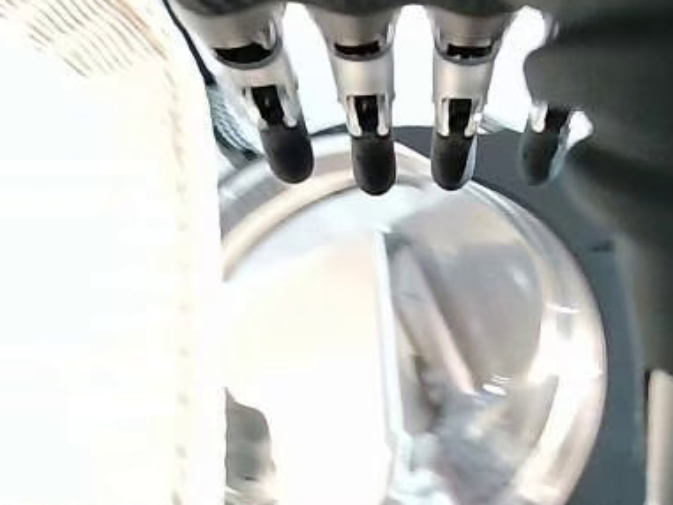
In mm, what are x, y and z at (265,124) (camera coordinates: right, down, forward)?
(-18, -33, 153)

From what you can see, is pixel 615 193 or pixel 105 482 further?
pixel 105 482

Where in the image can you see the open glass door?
[408,391]

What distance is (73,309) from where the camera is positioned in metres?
0.290

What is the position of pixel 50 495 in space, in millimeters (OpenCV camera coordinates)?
(-125, 107, 241)

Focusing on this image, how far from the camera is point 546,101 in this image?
0.216 ft

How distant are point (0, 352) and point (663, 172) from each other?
27.2 centimetres

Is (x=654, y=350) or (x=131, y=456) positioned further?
(x=131, y=456)

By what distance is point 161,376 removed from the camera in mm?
275

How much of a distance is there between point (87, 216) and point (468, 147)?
22.4cm

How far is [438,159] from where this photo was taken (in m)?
0.185

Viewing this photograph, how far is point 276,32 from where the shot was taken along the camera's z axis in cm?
11.6

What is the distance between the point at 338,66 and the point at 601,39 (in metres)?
0.102

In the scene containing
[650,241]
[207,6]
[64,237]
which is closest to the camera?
[650,241]

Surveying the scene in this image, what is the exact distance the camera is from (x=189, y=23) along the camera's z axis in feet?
0.327

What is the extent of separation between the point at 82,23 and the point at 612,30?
33.7 cm

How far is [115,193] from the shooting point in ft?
1.094

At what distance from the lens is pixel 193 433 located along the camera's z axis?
0.253 meters
